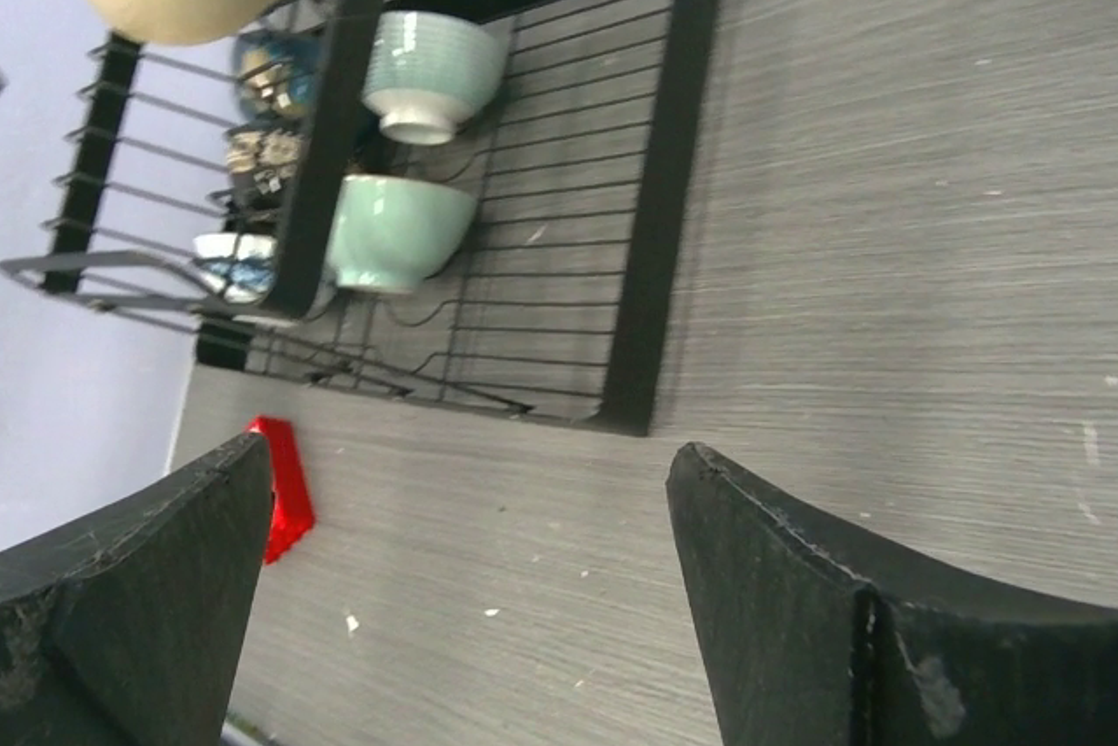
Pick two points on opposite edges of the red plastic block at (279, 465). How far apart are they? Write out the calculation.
Actual size ≈ 10.4 cm
Edges: (273, 419), (290, 547)
Size in the image = sqrt((290 - 273)^2 + (547 - 419)^2) = 129 px
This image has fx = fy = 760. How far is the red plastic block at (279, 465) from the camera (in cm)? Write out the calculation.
Depth = focal length * actual size / size in the image = 760 * 10.4 / 129 = 61.3 cm
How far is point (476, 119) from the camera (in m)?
0.546
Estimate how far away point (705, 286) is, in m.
0.403
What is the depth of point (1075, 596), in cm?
27.4
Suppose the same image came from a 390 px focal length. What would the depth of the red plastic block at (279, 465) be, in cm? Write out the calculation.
Depth = focal length * actual size / size in the image = 390 * 10.4 / 129 = 31.4 cm
